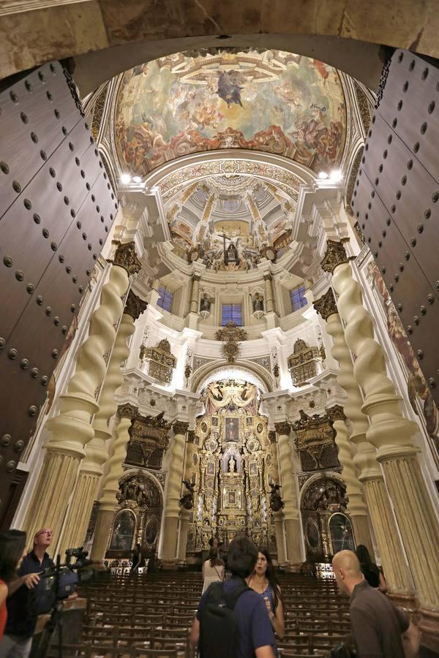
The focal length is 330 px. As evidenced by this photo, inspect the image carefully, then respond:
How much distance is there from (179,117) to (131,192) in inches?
132

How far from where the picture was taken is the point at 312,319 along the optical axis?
14836 mm

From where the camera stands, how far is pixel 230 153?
10.1 m

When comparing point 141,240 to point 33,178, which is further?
point 141,240

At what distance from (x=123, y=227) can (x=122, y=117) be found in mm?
2508

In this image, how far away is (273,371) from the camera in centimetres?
1523

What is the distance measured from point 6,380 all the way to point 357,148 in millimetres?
7580

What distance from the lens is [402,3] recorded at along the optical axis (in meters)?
2.33

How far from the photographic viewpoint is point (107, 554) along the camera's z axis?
11.0 metres

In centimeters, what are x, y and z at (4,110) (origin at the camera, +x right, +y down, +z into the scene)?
(-162, -166, 247)

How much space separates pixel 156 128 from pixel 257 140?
3.14m

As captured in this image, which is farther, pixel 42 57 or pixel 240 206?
pixel 240 206

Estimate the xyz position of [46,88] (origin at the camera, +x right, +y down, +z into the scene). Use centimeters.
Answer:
(-155, -216, 293)

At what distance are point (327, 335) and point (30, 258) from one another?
12620 mm

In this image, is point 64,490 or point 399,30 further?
point 64,490

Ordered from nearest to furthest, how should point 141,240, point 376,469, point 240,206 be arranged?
point 376,469 → point 141,240 → point 240,206

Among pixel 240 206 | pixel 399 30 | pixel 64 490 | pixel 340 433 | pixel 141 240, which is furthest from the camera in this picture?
pixel 240 206

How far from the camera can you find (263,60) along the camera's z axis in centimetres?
909

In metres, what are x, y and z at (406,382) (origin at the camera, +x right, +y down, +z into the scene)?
(2.73, 0.78, 4.78)

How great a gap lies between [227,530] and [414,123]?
1618 cm

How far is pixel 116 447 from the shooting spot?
10531 mm

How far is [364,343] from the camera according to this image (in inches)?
217

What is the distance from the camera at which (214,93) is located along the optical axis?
973cm
